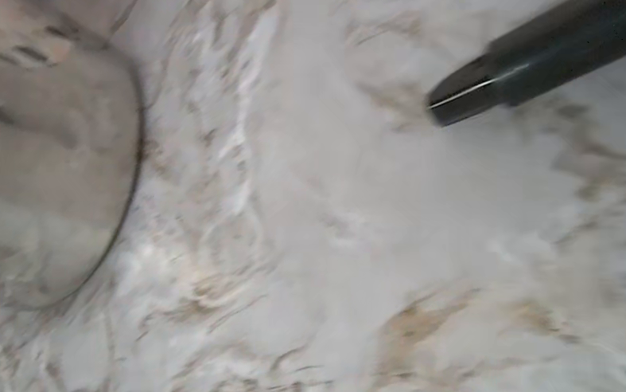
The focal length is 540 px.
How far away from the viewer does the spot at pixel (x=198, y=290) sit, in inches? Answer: 14.8 inches
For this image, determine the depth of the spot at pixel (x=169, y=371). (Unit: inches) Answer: 14.6 inches
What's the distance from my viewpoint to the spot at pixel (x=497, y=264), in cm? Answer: 26.5 centimeters
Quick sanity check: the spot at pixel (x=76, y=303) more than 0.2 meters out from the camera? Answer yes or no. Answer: yes
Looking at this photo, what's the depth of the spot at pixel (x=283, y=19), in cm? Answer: 40.1 centimeters
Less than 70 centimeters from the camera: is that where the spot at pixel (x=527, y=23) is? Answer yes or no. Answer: yes
